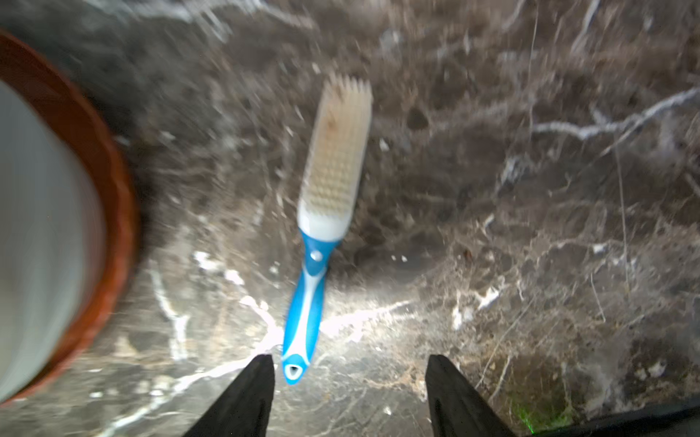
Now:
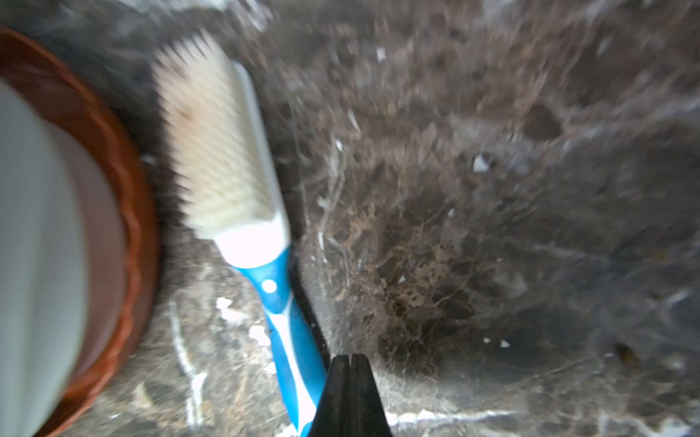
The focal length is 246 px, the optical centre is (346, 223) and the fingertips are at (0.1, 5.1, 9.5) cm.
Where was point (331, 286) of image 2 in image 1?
[289, 233]
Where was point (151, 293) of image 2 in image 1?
[132, 255]
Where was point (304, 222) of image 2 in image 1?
[266, 187]
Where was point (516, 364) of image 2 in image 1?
[411, 270]
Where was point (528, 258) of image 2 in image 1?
[414, 203]
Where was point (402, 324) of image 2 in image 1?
[340, 254]
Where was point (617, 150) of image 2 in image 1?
[456, 136]
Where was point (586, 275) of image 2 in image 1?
[445, 211]
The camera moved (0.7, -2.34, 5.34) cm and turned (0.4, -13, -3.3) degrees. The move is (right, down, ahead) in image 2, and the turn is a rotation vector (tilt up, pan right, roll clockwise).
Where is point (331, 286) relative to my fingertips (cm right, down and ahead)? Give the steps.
Same point in image 1: (289, 233)
Lens distortion: small
Without the rotation = (289, 233) rotated by (-0.4, 13, 3.3) degrees = (345, 233)
Shift in y = 233 - 286 = -53 px
Pixels from centre = 233 - 223 = 10 px
Depth = (focal length * move down - pixels from centre * move ahead) / shift = (246 * (-2.34) - 10 * 5.34) / (-53) = (-575.64 - 53.4) / (-53) = -629.04 / (-53) = 11.9 cm
Right of the camera = (x - centre x) * depth / focal length = (331 - 346) * 11.9 / 246 = -0.7 cm
Down from the camera = (y - centre y) * depth / focal length = (286 - 223) * 11.9 / 246 = 3.0 cm
Offset = (right, down, depth) - fingertips = (-0.7, 3.0, 11.9) - (0.1, 5.1, 9.5) = (-0.8, -2.1, 2.4) cm
Is that point where the fingertips would close? no
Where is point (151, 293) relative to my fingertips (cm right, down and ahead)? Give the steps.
Same point in image 1: (132, 255)
Lens distortion: small
Without the rotation = (132, 255) rotated by (-0.4, 13, 3.3) degrees = (214, 243)
Shift in x = 214 - 151 = 63 px
Pixels from centre = 214 - 346 = -132 px
Depth = (focal length * move right - pixels from centre * move ahead) / shift = (246 * 0.7 - (-132) * 5.34) / 63 = (172.2 - (-704.88)) / 63 = 877.08 / 63 = 13.9 cm
Right of the camera ≈ -11.1 cm
Down from the camera ≈ 3.7 cm
Offset = (right, down, depth) - fingertips = (-11.1, 3.7, 13.9) - (0.1, 5.1, 9.5) = (-11.2, -1.4, 4.4) cm
Is that point where the fingertips would close? no
